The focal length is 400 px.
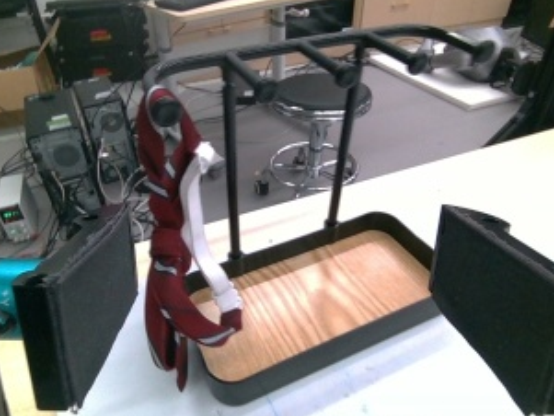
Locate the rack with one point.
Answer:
(288, 70)

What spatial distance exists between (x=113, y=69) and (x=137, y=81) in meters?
0.166

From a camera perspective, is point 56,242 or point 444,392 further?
point 56,242

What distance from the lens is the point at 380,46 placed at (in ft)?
0.777

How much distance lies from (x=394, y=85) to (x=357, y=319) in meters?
2.479

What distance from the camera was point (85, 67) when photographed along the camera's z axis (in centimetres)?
239.4

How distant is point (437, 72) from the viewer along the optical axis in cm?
252.1

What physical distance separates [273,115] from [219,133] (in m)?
0.351

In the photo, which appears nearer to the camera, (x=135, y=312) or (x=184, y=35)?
(x=135, y=312)

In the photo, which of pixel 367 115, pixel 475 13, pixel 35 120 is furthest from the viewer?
pixel 475 13

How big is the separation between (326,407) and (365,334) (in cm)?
5.4

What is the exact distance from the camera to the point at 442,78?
246.6 centimetres

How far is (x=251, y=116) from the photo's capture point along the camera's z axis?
213.9cm

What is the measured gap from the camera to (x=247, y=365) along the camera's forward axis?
10.47 inches

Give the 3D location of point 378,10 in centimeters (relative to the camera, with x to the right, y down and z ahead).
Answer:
(71.5, -140.9, 288.6)

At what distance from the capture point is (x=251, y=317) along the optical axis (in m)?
0.297

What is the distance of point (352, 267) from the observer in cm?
33.9

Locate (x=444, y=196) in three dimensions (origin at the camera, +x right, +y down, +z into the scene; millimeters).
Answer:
(184, -13, 457)
